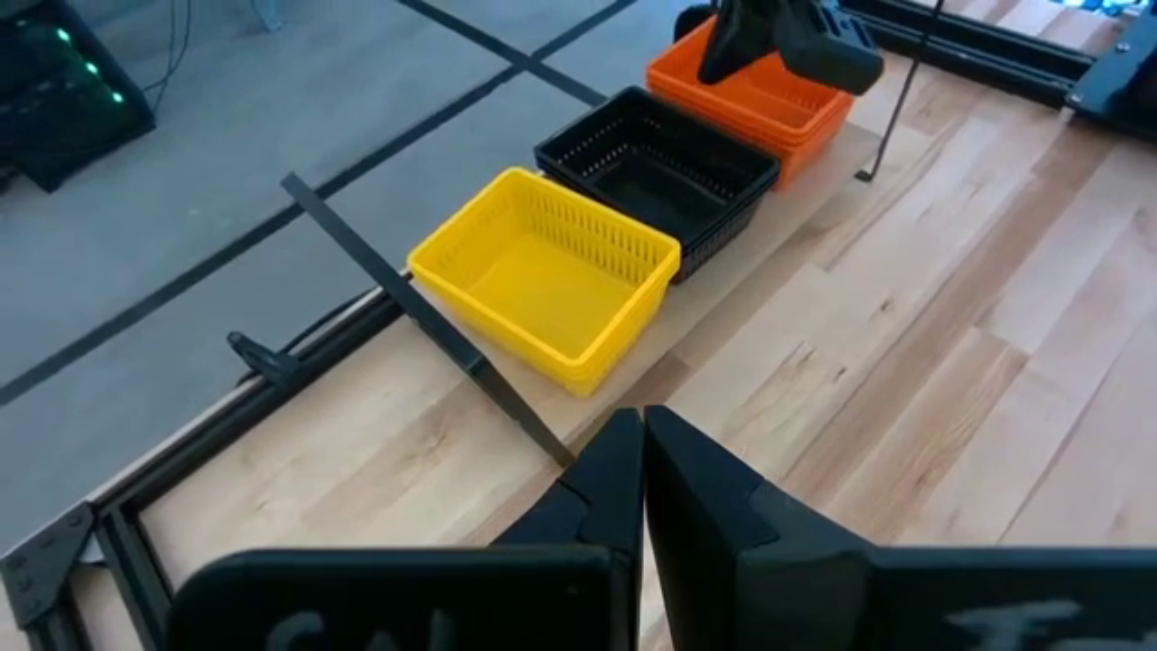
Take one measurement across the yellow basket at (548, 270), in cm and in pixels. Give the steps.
Physical size ≈ 12.2 cm
Edge pixels: (495, 341), (587, 199)
Size in pixels = √((587 - 495)² + (341 - 199)²) = 169 px
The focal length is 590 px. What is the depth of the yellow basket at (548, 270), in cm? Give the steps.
Depth = focal length × physical size / size in pixels = 590 × 12.2 / 169 = 42.6 cm
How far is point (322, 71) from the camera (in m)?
2.373
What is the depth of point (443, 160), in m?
1.970
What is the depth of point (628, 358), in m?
0.460
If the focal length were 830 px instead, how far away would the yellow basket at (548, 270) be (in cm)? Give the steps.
Depth = focal length × physical size / size in pixels = 830 × 12.2 / 169 = 59.9 cm
